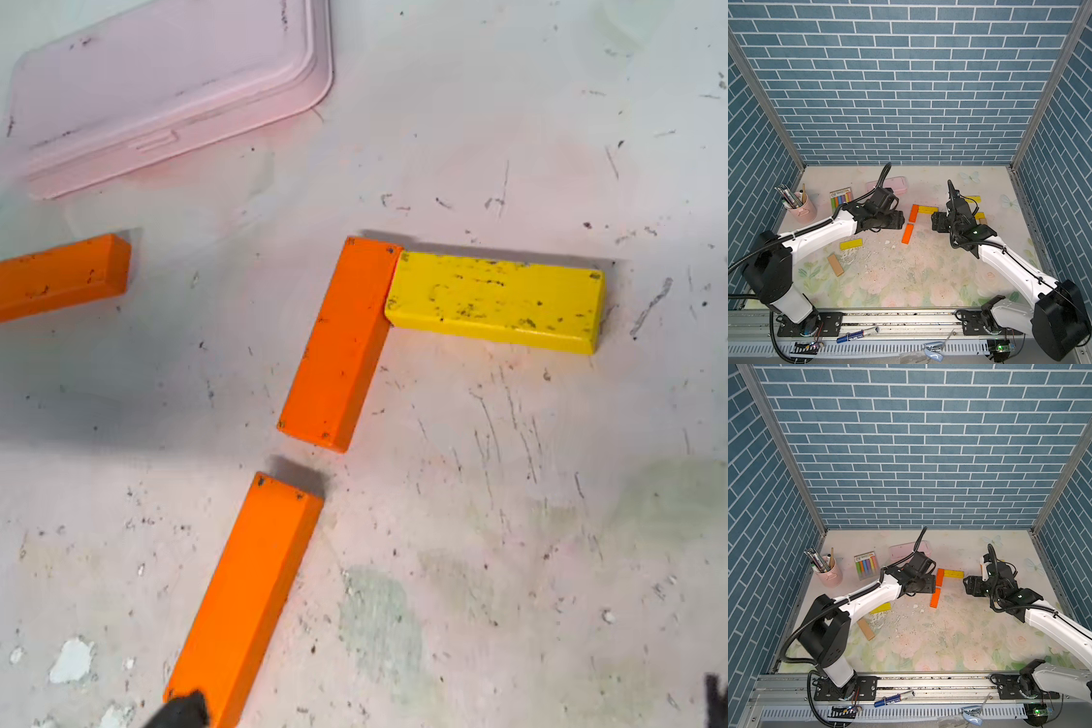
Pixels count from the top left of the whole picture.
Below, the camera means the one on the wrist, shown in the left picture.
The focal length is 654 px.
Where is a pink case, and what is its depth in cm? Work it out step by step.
Pixel: (167, 75)
Edges: (133, 8), (192, 151)
Apparent span = √((192 − 133)² + (151 − 8)²) = 155 px
Real span ≈ 8.9 cm
Depth = focal length × real span ÷ apparent span = 654 × 8.9 ÷ 155 = 37.6 cm
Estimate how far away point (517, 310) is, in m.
0.27
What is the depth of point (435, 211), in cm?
31.3
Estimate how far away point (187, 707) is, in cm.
8.9
